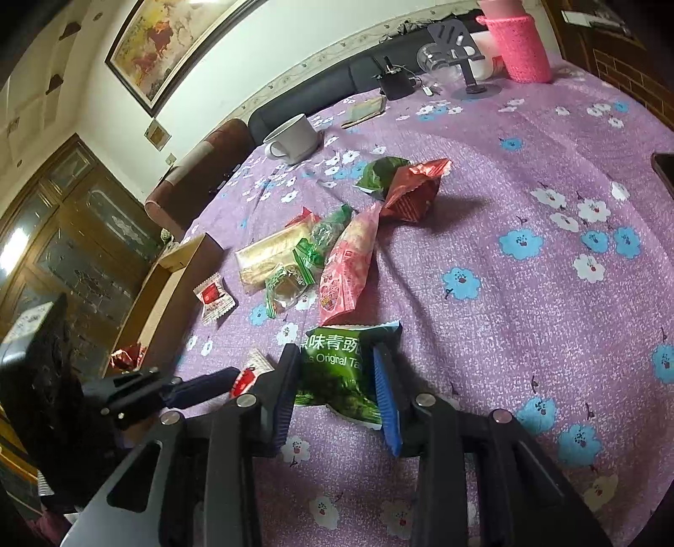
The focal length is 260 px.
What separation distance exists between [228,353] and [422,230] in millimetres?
183

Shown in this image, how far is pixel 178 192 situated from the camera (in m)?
1.227

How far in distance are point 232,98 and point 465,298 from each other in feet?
7.011

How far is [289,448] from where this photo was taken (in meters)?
0.124

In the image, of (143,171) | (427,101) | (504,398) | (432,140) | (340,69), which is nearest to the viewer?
(504,398)

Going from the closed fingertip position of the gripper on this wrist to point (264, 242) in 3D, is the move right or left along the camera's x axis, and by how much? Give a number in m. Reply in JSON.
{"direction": "left", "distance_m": 0.065}

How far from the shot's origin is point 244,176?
54.5 centimetres

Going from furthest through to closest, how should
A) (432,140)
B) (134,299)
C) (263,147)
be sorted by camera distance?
(134,299)
(263,147)
(432,140)

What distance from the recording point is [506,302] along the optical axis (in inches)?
4.34

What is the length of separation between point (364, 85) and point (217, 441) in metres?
1.499

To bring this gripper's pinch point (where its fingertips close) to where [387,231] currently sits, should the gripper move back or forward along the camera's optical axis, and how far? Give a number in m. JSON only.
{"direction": "forward", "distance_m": 0.057}

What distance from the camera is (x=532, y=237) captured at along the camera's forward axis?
0.386 ft

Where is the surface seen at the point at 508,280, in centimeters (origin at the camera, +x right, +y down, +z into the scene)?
(9.1, -0.1, 11.6)

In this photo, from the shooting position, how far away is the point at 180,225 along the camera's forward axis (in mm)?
1265

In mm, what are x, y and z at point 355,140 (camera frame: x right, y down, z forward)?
(27, -198, 320)

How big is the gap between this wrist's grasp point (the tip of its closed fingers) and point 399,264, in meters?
0.071

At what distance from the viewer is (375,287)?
16.1cm

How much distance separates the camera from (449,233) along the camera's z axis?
15.4 centimetres

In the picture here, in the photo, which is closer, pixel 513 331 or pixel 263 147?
pixel 513 331

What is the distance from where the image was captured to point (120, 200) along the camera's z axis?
236.0 cm

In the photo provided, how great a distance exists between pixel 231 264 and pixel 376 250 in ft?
0.649

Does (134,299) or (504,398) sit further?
(134,299)

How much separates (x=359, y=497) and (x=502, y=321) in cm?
10.8

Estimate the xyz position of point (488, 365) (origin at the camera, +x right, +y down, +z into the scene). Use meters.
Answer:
(0.069, 0.038, 0.099)

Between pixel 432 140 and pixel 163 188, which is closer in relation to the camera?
pixel 432 140

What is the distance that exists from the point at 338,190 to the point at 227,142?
1.707m

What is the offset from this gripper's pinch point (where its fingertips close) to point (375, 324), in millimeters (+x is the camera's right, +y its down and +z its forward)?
(21, -13, 17)
